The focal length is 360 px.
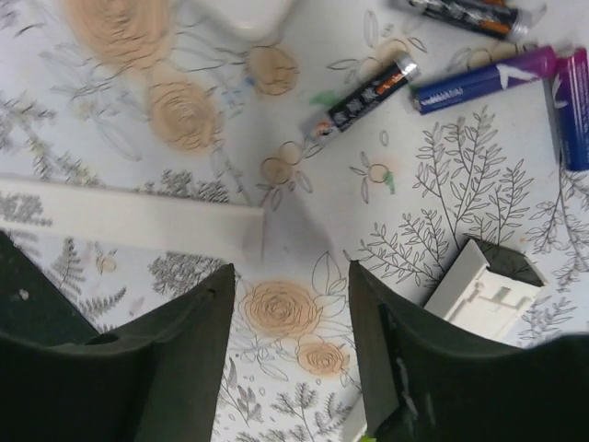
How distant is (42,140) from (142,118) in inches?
1.85

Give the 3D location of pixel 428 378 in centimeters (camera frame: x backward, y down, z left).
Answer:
(-6.0, 2.6, -2.2)

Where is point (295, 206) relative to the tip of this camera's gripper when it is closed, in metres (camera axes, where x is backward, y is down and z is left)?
(-0.009, -0.027, -0.002)

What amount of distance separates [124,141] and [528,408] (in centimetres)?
15.6

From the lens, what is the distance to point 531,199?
147 millimetres

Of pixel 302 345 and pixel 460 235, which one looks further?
pixel 302 345

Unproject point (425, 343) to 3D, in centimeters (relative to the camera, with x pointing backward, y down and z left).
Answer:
(-6.9, 2.3, -2.5)

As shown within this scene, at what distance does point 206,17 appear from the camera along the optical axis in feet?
0.406

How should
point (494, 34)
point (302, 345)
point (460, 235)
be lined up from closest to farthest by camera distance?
point (494, 34)
point (460, 235)
point (302, 345)

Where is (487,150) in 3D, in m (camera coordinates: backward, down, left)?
(-0.139, -0.029, -0.074)

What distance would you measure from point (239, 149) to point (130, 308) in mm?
114

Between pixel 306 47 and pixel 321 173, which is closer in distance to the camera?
pixel 306 47

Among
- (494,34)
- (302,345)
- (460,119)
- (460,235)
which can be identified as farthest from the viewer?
(302,345)

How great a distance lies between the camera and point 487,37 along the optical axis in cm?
12.0

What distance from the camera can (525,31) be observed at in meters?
0.116

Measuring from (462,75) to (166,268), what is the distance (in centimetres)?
15.3

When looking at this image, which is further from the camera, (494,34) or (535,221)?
(535,221)

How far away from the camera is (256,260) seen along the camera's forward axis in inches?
6.85

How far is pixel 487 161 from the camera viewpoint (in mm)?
141

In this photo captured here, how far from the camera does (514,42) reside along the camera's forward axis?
4.66 inches

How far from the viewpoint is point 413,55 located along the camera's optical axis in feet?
0.409

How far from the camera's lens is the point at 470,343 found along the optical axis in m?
0.070

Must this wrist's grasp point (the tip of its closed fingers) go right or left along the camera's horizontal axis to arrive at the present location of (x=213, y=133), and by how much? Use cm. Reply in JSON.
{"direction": "left", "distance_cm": 3.1}

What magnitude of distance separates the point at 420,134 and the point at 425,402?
10.3cm

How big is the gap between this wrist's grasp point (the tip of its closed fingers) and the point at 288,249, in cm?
2.2

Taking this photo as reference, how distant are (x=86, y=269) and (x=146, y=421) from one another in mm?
146

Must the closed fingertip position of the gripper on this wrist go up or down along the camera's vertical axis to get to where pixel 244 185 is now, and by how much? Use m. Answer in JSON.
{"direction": "up", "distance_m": 0.036}
